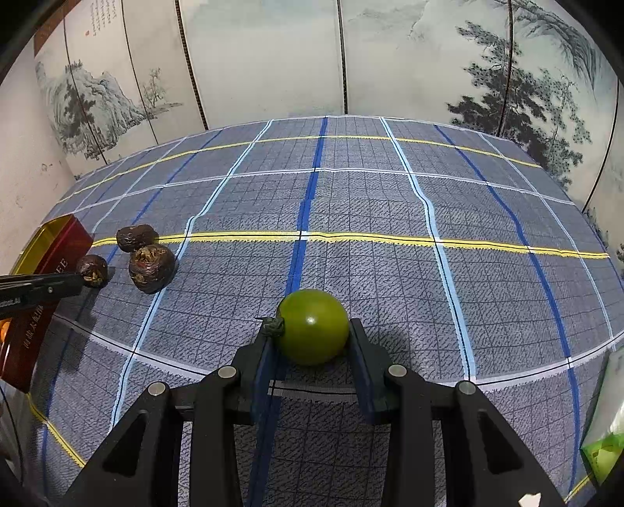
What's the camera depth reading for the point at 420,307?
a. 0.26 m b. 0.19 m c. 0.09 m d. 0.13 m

d

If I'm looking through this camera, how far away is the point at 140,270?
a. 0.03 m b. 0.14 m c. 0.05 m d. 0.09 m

b

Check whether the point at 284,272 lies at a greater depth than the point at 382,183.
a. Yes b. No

b

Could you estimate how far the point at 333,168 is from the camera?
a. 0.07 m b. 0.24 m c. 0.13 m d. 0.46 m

b

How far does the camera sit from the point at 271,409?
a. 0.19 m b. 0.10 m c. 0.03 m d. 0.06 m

b

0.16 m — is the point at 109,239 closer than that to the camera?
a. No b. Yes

a

